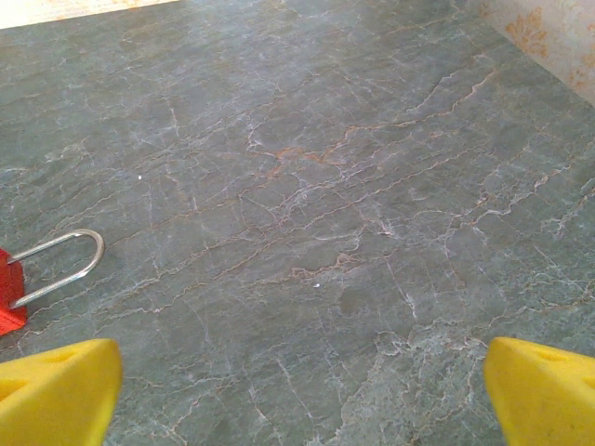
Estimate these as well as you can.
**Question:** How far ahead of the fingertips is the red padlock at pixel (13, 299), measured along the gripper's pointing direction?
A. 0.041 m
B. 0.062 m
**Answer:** B. 0.062 m

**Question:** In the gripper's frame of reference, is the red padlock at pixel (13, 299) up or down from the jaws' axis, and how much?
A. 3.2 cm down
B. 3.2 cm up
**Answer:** A. 3.2 cm down

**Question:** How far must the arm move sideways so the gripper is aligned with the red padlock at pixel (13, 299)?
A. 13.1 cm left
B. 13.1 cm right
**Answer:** A. 13.1 cm left

